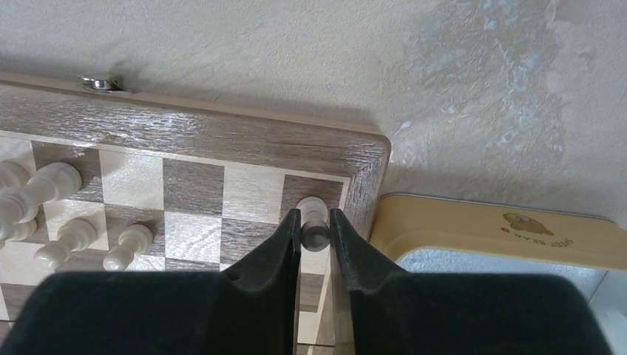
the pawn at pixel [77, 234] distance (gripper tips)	4.9 inches.
